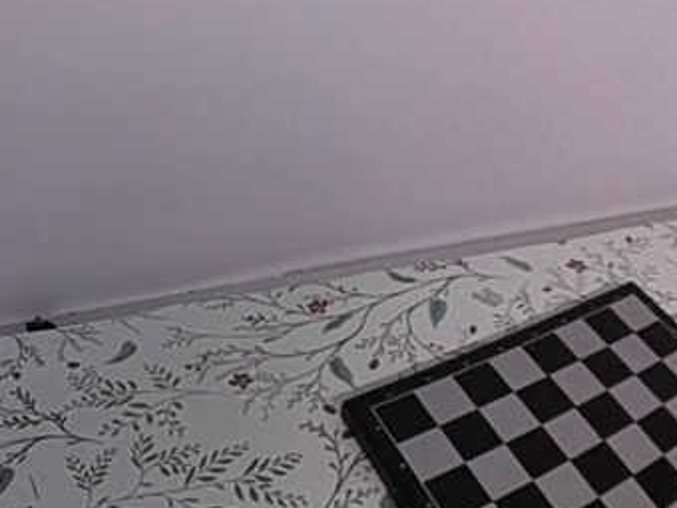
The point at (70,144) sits 432 mm from the camera.
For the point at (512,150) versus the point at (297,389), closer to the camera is the point at (297,389).
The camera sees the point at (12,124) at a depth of 408 mm.
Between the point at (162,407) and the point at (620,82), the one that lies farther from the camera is the point at (620,82).
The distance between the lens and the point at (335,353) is 489 mm.
